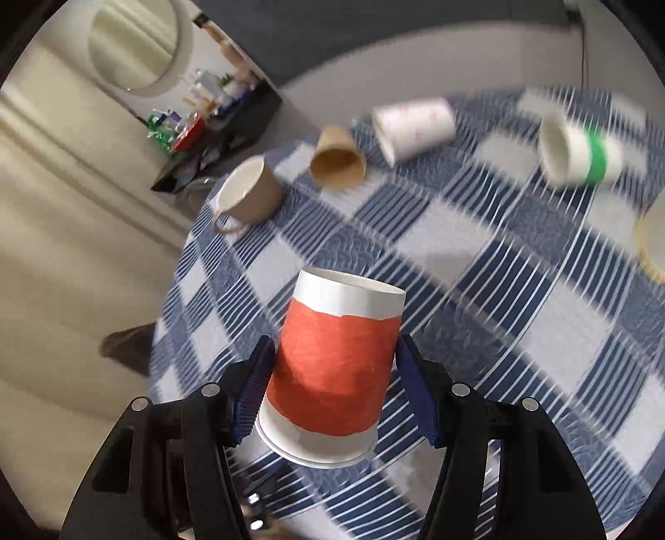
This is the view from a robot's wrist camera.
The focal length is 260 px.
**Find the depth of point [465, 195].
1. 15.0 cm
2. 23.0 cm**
2

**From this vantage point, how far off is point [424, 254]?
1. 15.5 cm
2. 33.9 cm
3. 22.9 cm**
3

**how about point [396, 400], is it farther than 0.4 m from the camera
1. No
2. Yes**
1

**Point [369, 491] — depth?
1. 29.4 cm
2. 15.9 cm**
2

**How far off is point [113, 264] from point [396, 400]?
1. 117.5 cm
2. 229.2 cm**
1

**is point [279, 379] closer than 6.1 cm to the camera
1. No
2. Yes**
1

